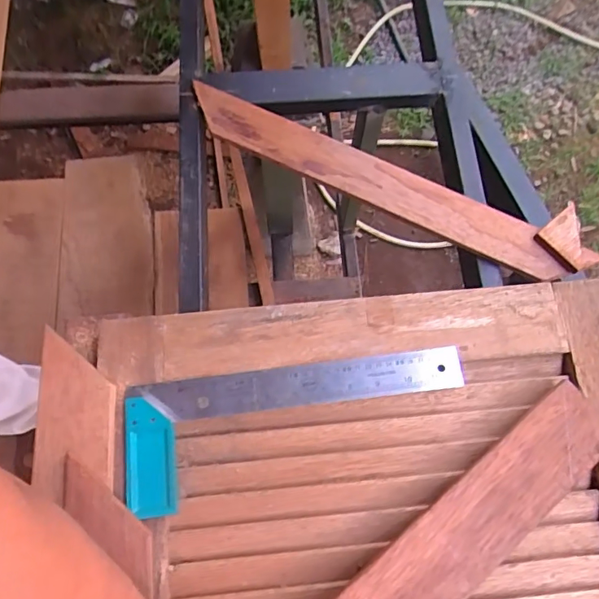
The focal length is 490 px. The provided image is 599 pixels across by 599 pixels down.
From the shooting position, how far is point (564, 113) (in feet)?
6.103

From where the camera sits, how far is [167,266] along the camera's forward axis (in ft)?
3.382

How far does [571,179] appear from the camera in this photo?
1772 mm

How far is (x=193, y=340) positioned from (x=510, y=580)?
34.2 centimetres

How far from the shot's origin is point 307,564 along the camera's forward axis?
16.32 inches

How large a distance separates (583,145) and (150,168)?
163.8cm

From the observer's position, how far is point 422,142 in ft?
6.224

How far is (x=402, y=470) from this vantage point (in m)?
0.440

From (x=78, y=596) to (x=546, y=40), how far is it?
2.302 m

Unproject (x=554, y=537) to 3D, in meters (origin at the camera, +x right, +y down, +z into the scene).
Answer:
(0.217, 0.202, 0.418)

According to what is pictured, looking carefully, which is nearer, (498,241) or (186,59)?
(498,241)

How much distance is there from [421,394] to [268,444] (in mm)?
147

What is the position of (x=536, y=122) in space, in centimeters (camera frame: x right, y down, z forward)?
(89.9, -67.1, 186.4)

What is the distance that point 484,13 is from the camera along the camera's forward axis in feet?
6.612

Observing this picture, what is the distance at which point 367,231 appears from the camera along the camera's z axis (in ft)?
5.995

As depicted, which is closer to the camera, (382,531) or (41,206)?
(382,531)

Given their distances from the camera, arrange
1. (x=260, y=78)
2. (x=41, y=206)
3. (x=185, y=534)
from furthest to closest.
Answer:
(x=41, y=206)
(x=260, y=78)
(x=185, y=534)

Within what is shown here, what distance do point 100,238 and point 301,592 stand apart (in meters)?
0.857

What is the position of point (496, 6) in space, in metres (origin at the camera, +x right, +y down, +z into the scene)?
(0.803, -1.195, 2.008)

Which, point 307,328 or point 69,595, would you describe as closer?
point 69,595

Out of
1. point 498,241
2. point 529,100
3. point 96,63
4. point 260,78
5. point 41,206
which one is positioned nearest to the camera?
point 498,241

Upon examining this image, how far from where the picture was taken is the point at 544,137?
184.9cm

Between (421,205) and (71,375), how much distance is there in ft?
1.438
